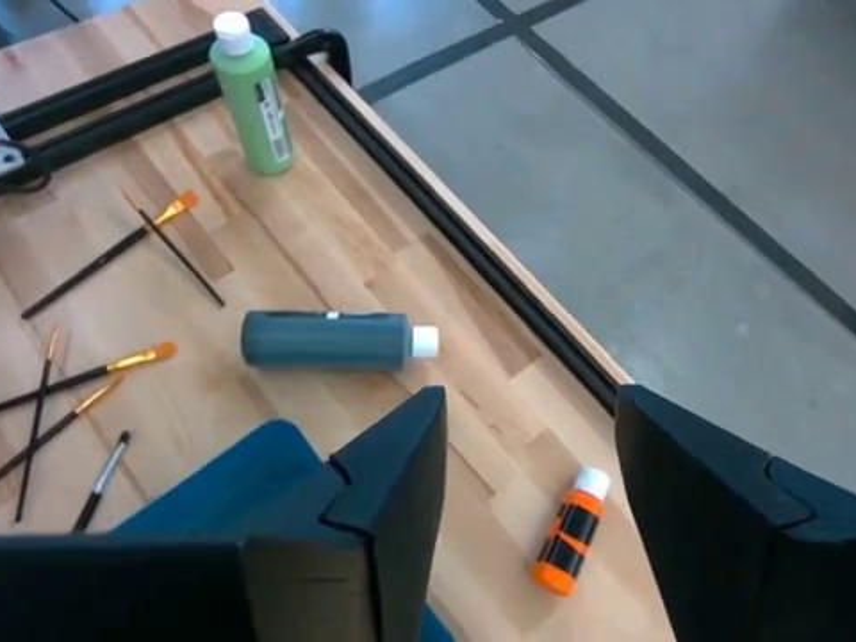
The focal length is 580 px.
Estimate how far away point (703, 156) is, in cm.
190.8
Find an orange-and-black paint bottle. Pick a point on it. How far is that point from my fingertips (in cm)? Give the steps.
Where the fingertips would meet: pixel (546, 413), depth ≈ 10.9 cm
Orange-and-black paint bottle: pixel (573, 532), depth ≈ 45.4 cm
Ahead = object depth − fingertip depth = 45.4 − 10.9 = 34.5 cm
Right of the fingertips ≈ 5.5 cm
Down from the fingertips ≈ 15.2 cm
Straight-line distance = √(ahead² + right² + down²) = √(34.5² + 5.5² + 15.2²) = 38.1 cm
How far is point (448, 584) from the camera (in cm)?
45.6
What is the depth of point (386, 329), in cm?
49.8
